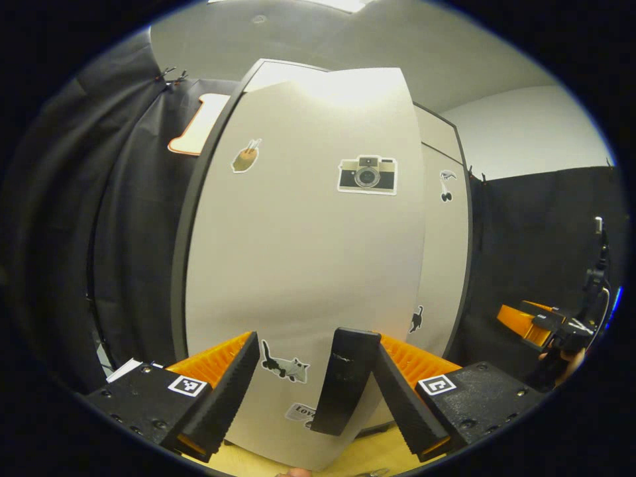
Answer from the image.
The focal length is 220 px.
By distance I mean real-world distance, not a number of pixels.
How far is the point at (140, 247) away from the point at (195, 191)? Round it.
0.43 metres

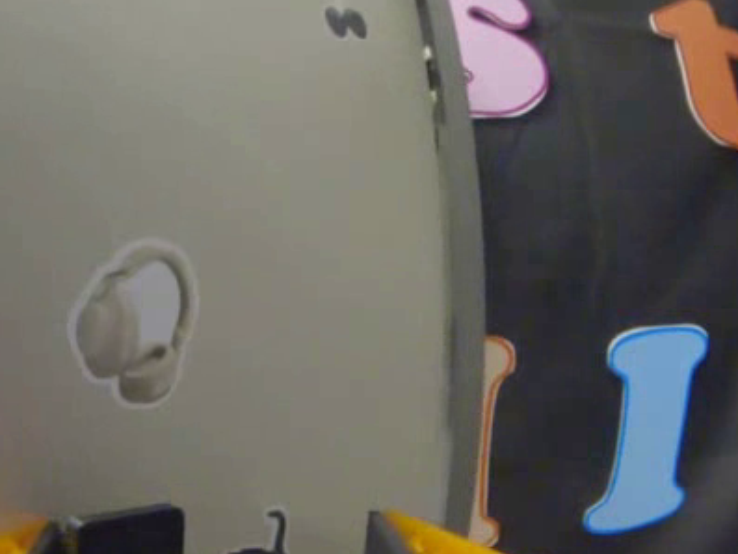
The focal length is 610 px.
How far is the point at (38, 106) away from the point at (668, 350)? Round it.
0.77 metres

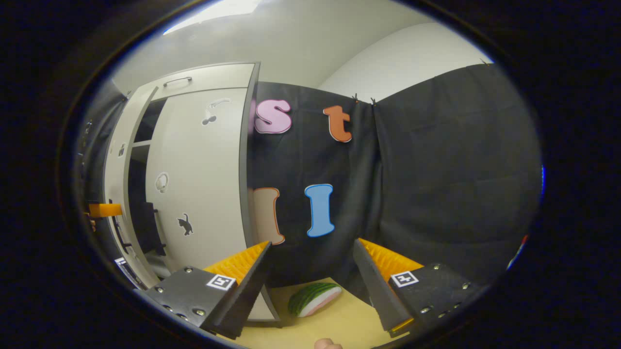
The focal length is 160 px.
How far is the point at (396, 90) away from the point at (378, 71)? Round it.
0.38 metres

